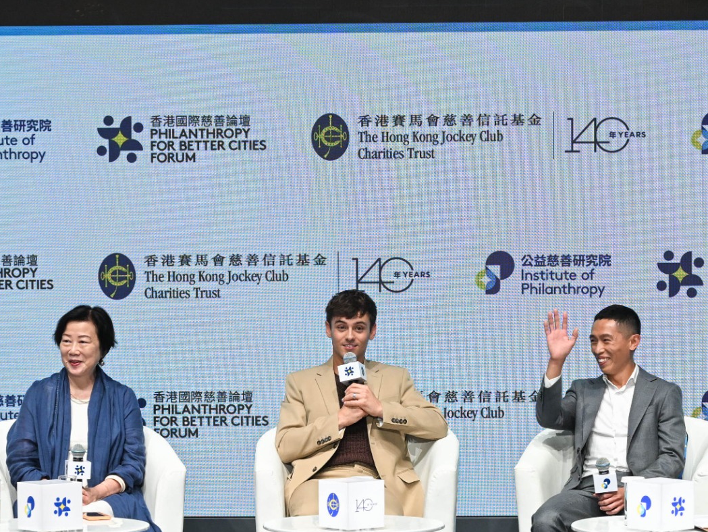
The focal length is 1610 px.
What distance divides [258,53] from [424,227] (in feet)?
3.42

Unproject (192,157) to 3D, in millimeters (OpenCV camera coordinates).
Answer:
(-699, -468, 7065)

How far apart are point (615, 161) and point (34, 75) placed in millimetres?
2546

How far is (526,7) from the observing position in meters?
7.07

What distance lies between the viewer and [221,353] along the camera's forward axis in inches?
277

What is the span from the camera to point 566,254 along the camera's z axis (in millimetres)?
7003

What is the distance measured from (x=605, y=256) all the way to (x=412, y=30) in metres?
1.29

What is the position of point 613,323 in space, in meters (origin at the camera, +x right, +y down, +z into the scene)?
(0.99, 0.22, 6.14)

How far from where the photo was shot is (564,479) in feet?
20.5

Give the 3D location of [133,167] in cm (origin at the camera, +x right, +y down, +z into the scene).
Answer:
(-95, -42, 707)

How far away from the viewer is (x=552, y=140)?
7.01m

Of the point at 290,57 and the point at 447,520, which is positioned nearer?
the point at 447,520

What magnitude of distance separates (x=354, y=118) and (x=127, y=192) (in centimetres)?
104

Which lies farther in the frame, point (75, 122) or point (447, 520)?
point (75, 122)

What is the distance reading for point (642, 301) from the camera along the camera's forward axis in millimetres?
6997

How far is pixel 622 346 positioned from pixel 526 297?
36.8 inches

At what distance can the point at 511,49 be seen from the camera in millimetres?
7054

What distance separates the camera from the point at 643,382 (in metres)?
6.10

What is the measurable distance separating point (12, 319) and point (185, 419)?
0.87 meters

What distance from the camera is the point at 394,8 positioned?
23.2 ft
